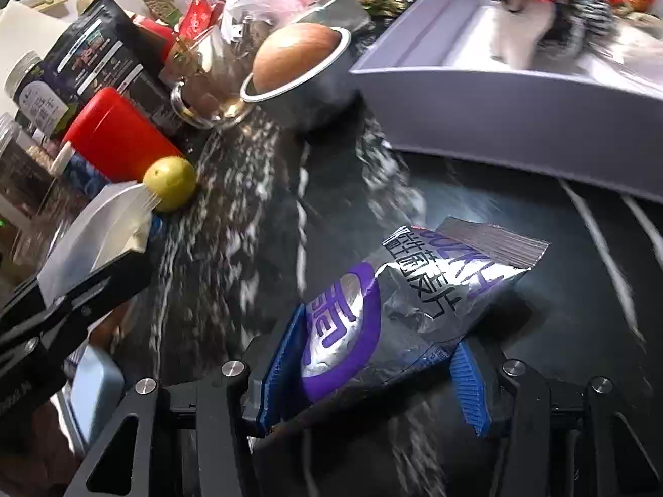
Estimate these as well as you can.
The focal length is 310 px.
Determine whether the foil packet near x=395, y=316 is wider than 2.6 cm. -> yep
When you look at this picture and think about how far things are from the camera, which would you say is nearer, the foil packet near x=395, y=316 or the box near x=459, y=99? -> The nearer one is the foil packet.
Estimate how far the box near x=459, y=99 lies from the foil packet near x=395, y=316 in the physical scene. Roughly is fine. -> My estimate is 10 cm.
